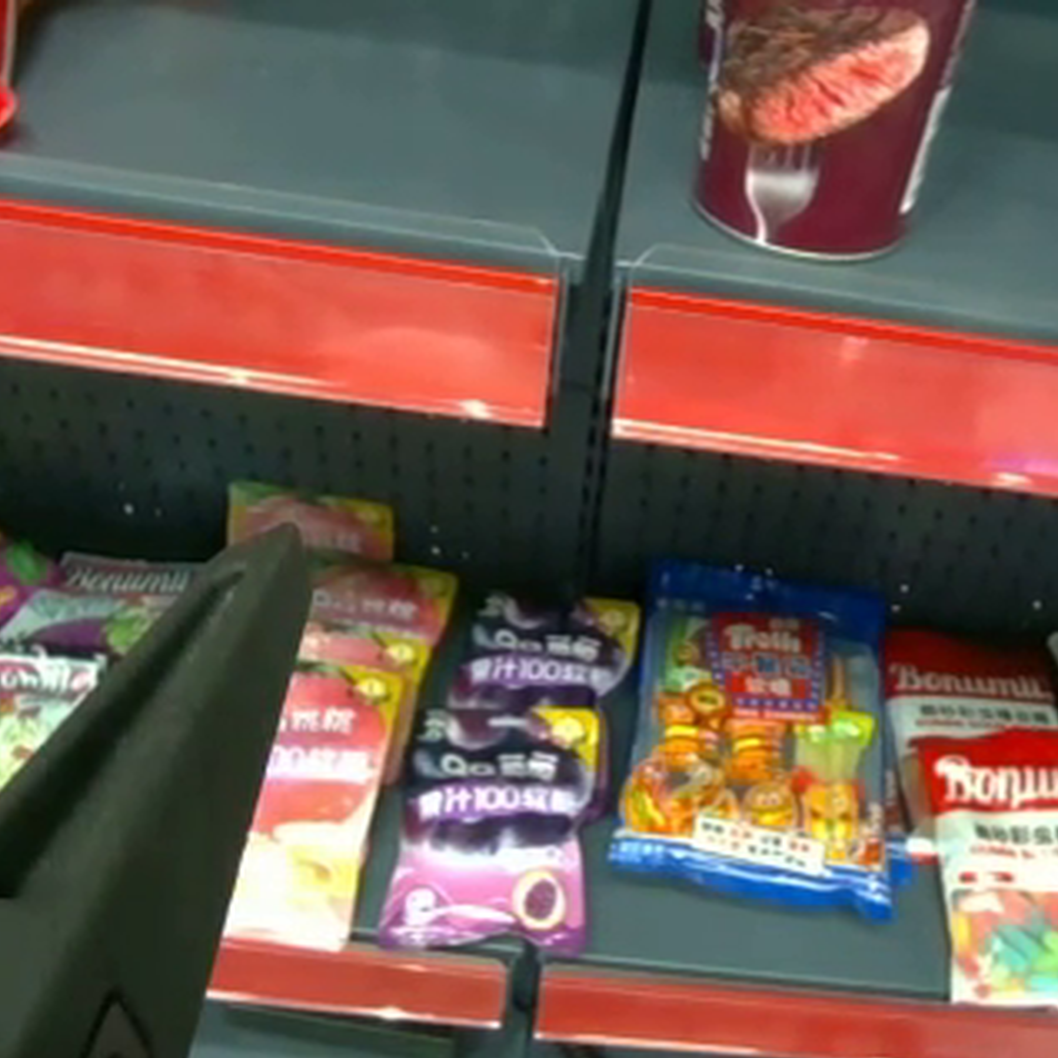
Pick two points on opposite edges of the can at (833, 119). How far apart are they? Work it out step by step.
Real span ≈ 6.1 cm
Opposite edges: (708, 102), (932, 134)
Span in pixels = √((932 − 708)² + (134 − 102)²) = 226 px
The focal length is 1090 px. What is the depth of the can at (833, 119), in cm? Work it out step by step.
Distance = focal length × real span / span in pixels = 1090 × 6.1 / 226 = 29.4 cm
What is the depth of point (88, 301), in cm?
29.0
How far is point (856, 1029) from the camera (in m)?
0.603
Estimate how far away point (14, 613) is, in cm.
70.5
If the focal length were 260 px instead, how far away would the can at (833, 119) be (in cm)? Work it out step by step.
Distance = focal length × real span / span in pixels = 260 × 6.1 / 226 = 7.0 cm
